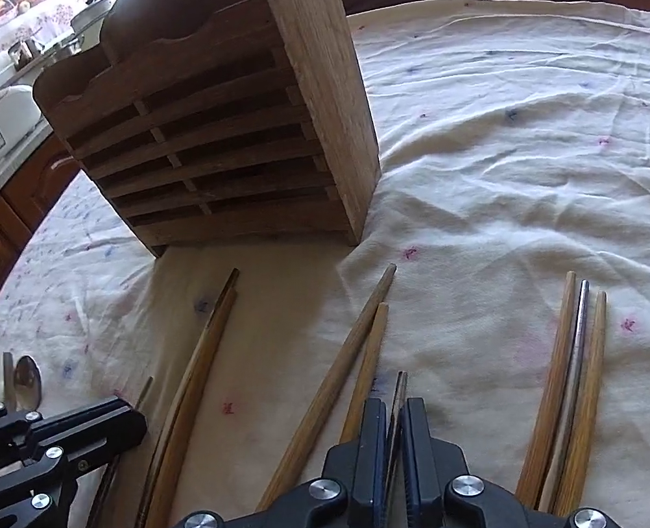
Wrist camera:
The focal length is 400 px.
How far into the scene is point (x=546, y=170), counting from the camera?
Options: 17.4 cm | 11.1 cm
17.4 cm

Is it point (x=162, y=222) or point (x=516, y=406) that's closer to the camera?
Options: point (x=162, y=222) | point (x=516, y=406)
point (x=516, y=406)

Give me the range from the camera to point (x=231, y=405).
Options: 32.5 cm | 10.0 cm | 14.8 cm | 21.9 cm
14.8 cm

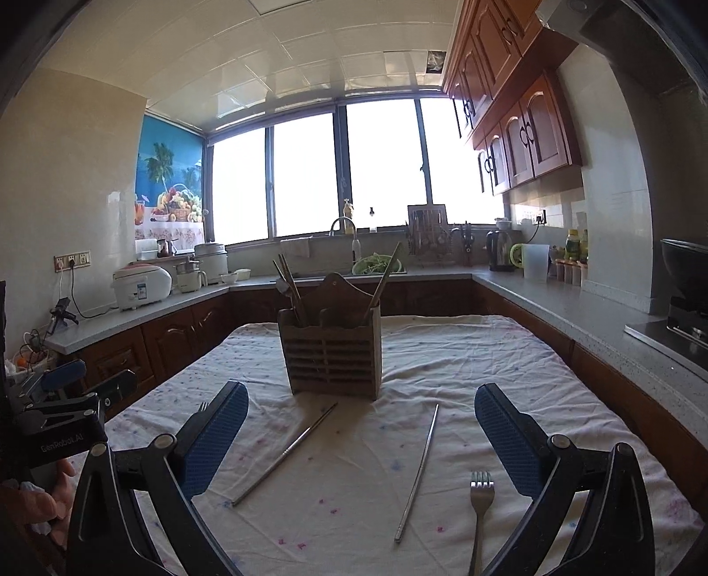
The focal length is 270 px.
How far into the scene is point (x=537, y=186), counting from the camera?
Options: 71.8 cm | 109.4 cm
109.4 cm

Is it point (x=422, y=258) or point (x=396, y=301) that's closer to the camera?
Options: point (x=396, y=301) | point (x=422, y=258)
point (x=396, y=301)

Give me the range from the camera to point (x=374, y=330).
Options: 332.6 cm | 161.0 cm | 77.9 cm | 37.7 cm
37.7 cm

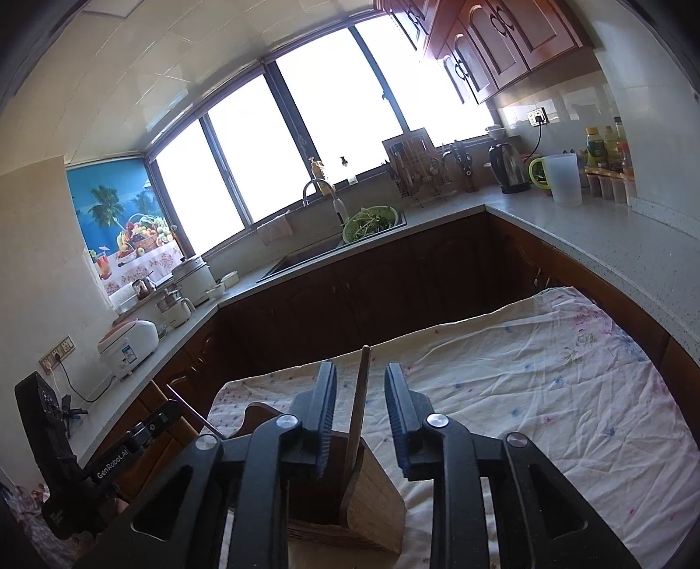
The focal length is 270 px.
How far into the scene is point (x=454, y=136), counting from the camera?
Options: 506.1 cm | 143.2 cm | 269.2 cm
143.2 cm

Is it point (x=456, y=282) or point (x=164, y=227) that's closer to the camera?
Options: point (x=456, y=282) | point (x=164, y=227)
point (x=456, y=282)

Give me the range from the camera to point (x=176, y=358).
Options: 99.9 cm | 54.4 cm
99.9 cm

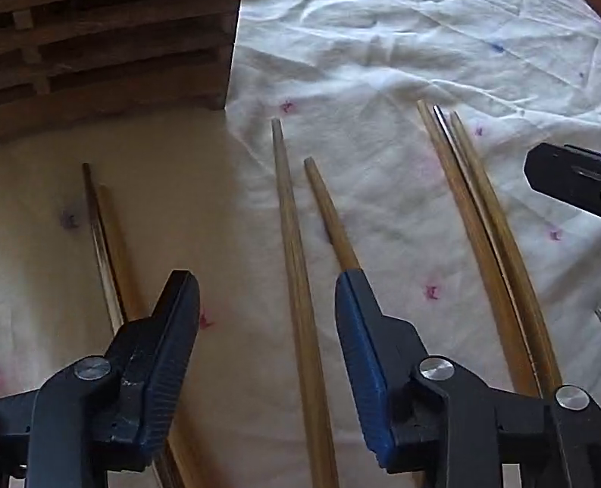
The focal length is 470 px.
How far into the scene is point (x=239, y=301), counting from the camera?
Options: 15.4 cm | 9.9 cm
15.4 cm

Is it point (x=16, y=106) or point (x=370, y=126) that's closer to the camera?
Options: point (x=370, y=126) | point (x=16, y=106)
point (x=16, y=106)

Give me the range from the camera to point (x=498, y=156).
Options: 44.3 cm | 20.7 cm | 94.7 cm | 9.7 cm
20.7 cm

